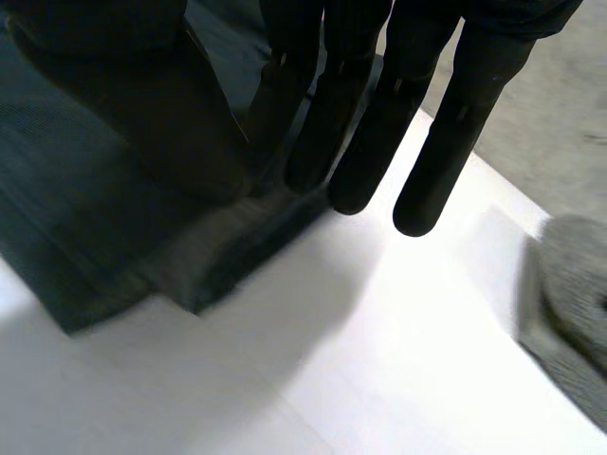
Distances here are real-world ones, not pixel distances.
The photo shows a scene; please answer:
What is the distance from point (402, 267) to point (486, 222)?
0.177m

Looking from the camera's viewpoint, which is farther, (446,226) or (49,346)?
(446,226)

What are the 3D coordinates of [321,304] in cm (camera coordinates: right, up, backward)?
(1.0, -3.6, -17.0)

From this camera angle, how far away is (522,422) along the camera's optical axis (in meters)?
0.185

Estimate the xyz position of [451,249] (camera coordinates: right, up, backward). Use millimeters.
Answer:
(112, -19, -277)

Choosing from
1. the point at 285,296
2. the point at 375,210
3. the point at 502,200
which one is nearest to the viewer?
the point at 285,296

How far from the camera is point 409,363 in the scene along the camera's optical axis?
0.172 meters

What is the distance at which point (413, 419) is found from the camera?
152mm

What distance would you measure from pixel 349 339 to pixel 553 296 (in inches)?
5.95

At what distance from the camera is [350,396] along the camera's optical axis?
0.144 m

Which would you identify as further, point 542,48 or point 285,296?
point 542,48

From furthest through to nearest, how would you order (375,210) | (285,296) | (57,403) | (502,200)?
(502,200)
(375,210)
(285,296)
(57,403)

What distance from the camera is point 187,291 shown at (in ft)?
0.446

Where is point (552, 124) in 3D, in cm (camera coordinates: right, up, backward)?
(34.8, 13.8, -51.1)

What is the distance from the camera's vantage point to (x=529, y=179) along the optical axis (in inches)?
21.56

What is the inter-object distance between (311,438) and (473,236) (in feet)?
0.809

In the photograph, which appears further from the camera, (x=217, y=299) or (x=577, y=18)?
(x=577, y=18)

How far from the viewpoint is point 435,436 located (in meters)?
0.152

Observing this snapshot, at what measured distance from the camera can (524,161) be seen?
0.543 m

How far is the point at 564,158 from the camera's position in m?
0.518

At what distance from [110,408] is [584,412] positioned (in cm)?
25.1

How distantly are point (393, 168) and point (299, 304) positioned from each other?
195mm

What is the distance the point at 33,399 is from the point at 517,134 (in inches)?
23.97
